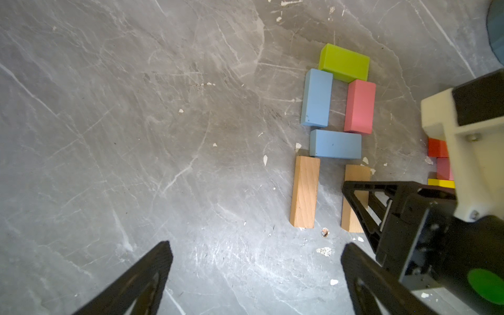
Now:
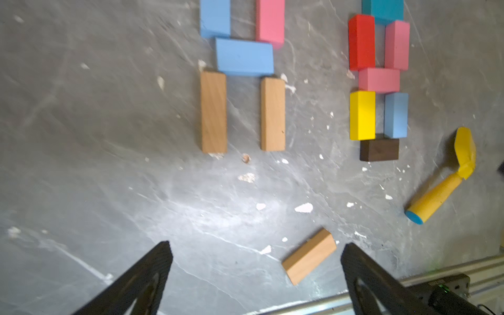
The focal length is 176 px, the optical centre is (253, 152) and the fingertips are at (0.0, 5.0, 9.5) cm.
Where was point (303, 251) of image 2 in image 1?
out of view
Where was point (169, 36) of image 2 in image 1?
[277, 123]
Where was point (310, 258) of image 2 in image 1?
out of view
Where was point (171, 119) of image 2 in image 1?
[268, 190]
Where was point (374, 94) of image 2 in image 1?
[453, 183]
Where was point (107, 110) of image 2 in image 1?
[223, 179]
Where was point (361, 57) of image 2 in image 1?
[443, 149]
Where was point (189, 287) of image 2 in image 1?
out of view
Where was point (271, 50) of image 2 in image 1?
[360, 139]
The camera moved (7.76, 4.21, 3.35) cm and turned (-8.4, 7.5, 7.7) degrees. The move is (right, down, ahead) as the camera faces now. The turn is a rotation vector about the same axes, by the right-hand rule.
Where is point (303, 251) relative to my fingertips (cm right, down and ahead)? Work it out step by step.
In image 1: out of view, so can't triangulate
Depth by eye ≈ 22.8 cm
Right of the camera ≈ 6.6 cm
Down from the camera ≈ 12.0 cm
From the fingertips = (right, down, depth) − fingertips = (6.6, 12.0, 22.8) − (0.0, 5.0, 9.5) = (6.6, 7.0, 13.3) cm
Between the fingers? no
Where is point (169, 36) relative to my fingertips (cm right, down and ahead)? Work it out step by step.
In image 1: (277, 123)
Lens distortion: small
Without the rotation = (277, 123) rotated by (8.4, -7.5, -7.7) degrees = (248, 95)
Parallax in x = 248 − 169 = 79 px
Pixels from centre = 248 − 253 = -5 px
Depth = (focal length × move right − pixels from centre × move ahead) / parallax = (176 × 7.76 − (-5) × 3.35) / 79 = (1365.76 − (-16.75)) / 79 = 1382.51 / 79 = 17.5 cm
Right of the camera ≈ -8.3 cm
Down from the camera ≈ -10.8 cm
From the fingertips = (right, down, depth) − fingertips = (-8.3, -10.8, 17.5) − (0.0, 5.0, 9.5) = (-8.3, -15.8, 8.0) cm
Between the fingers? no
